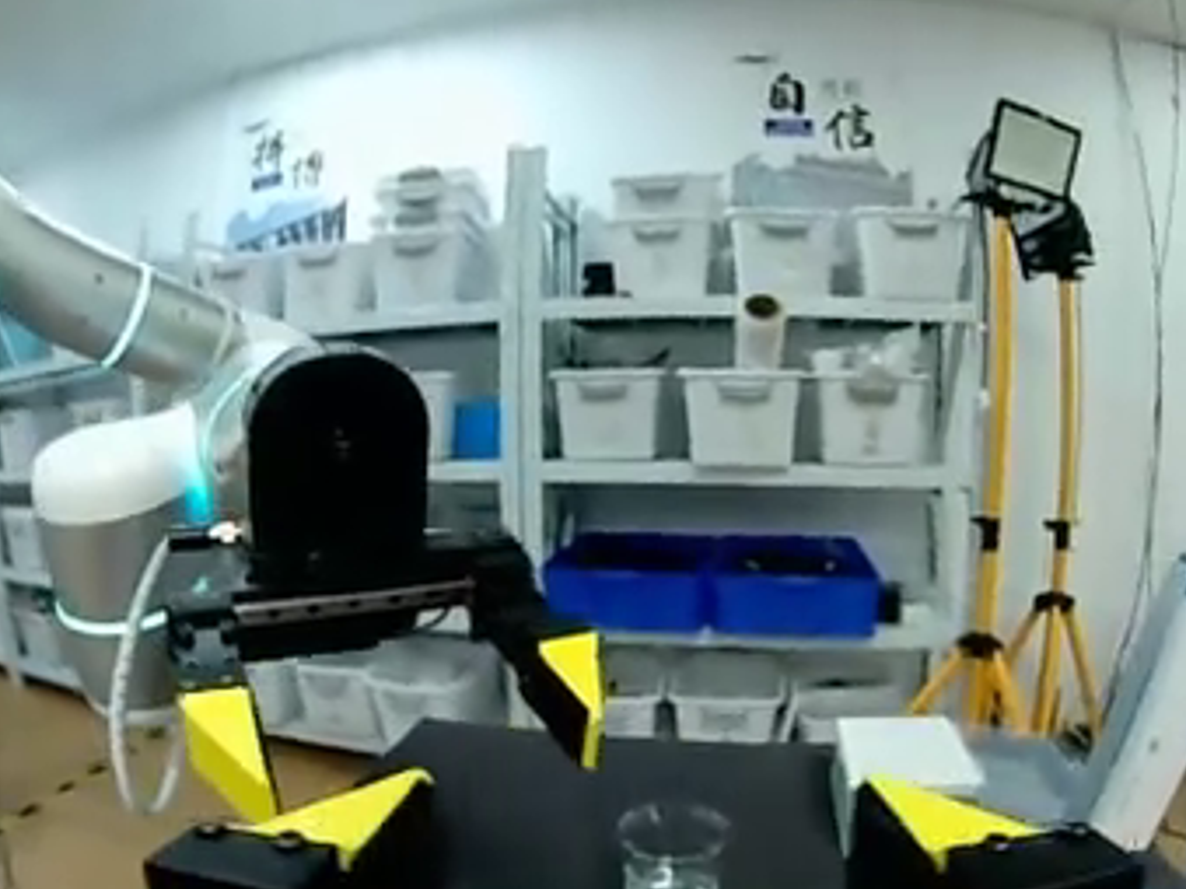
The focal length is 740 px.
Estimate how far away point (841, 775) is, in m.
0.547
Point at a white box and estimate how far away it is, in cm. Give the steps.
Pixel: (739, 404)
Endpoints: (689, 417), (794, 421)
Apparent size = sqrt((794 - 689)^2 + (421 - 417)^2) = 105 px
Physical size: about 24.9 cm
Distance = focal length * physical size / apparent size = 740 * 24.9 / 105 = 175.5 cm
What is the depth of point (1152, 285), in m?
2.026
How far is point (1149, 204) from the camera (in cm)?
199.0
